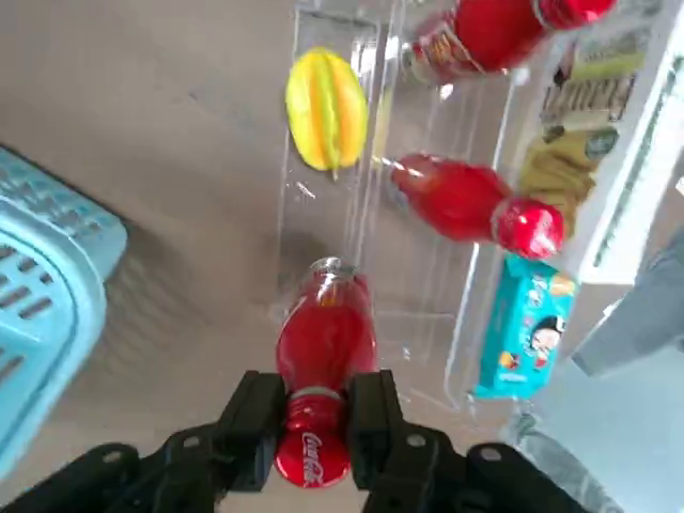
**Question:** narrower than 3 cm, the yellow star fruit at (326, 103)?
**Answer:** no

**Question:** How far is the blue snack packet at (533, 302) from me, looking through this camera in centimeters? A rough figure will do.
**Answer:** The depth of the blue snack packet at (533, 302) is 29 cm.

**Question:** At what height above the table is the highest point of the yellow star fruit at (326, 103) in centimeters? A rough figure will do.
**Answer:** The top of the yellow star fruit at (326, 103) is 7 cm above the table.

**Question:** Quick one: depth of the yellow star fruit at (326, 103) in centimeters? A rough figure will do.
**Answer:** The z-distance from the camera to the yellow star fruit at (326, 103) is 35 cm.

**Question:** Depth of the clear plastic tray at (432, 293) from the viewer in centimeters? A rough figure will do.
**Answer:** Along the camera's viewing axis, the clear plastic tray at (432, 293) is 49 cm out.

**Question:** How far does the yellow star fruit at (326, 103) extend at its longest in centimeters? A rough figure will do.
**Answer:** The span of the yellow star fruit at (326, 103) along its longest direction is 10 cm.

